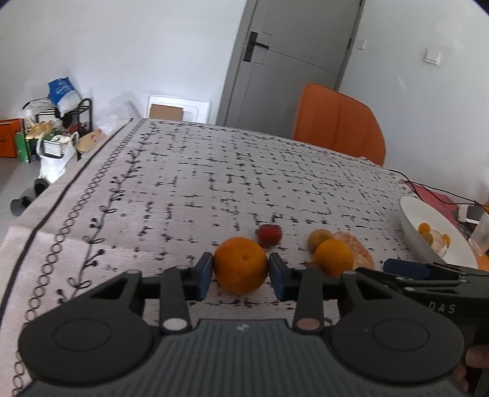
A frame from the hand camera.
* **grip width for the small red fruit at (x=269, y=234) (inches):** 0.9
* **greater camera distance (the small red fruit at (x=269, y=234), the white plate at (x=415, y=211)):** white plate
